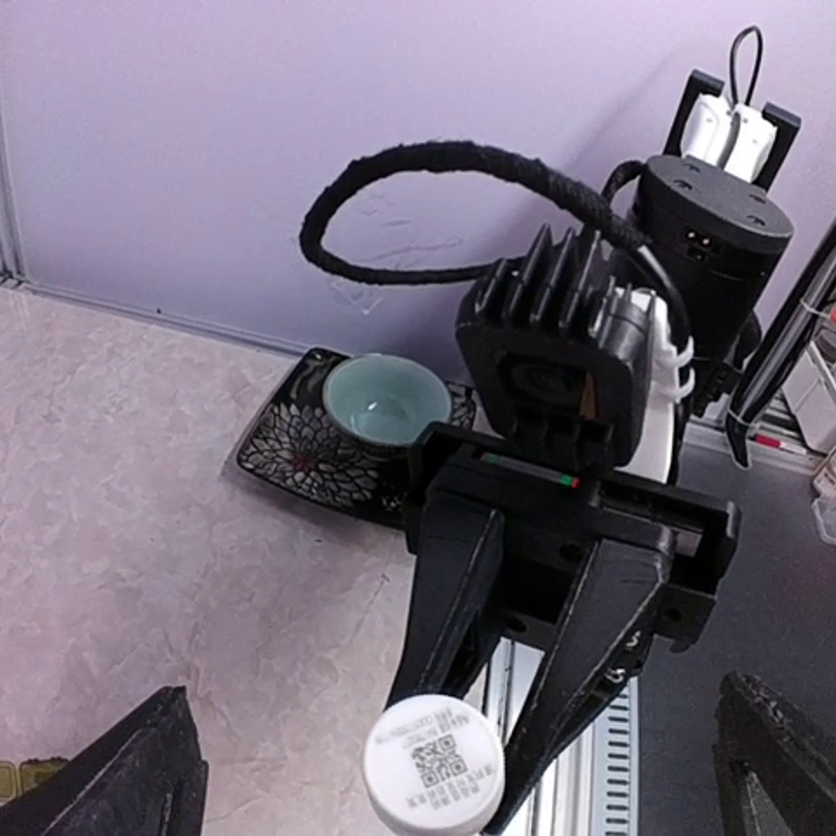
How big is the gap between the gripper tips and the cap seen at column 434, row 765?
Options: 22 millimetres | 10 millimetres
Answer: 10 millimetres
